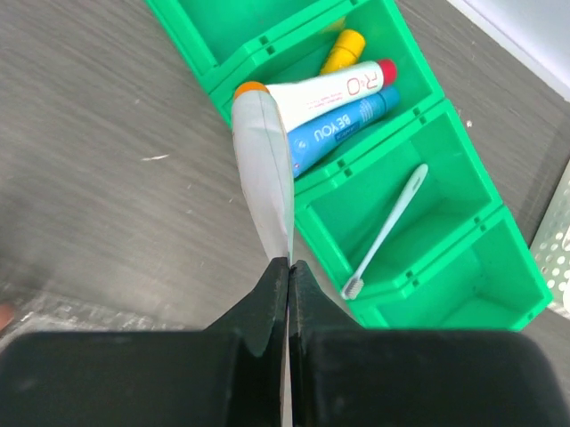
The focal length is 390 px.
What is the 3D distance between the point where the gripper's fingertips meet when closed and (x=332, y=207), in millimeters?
274

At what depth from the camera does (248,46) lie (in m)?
0.32

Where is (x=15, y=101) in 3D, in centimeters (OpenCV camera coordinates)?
(-24.2, -10.0, 35.0)

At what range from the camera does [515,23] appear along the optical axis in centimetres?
45.1

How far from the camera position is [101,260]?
369 millimetres

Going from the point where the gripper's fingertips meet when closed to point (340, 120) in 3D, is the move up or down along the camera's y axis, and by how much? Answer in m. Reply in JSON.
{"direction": "up", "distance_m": 0.109}

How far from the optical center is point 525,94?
46.9 centimetres

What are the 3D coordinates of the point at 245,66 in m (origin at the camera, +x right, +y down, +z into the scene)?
(-0.033, -0.122, 0.322)

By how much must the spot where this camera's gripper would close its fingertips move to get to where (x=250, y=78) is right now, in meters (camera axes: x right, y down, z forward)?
(-0.031, -0.139, 0.193)

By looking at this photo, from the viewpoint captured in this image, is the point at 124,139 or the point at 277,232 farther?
the point at 124,139

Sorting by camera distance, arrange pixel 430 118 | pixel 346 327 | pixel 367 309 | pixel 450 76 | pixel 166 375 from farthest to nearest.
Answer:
1. pixel 450 76
2. pixel 367 309
3. pixel 430 118
4. pixel 346 327
5. pixel 166 375

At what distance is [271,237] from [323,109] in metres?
0.24

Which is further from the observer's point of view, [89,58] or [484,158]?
[484,158]

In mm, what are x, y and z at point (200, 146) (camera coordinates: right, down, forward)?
(-83, -67, 387)

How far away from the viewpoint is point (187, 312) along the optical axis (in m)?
0.39

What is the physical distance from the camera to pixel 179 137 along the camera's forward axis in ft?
1.25

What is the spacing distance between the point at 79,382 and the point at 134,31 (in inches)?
16.04

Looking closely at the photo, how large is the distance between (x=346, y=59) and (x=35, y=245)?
345 millimetres

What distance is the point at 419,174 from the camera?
424mm

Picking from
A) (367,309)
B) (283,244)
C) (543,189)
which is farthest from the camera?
(543,189)

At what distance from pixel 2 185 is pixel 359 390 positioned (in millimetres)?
413

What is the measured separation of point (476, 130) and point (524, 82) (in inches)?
3.65

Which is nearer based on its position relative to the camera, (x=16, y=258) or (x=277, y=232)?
(x=277, y=232)

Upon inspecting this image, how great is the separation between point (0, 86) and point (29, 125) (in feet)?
0.13

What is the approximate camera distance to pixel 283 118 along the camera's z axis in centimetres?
33.3

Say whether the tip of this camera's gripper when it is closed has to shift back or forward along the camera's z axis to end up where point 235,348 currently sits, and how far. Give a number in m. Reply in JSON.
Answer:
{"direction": "back", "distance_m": 0.112}

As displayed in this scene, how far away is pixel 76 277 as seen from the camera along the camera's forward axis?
1.197 ft
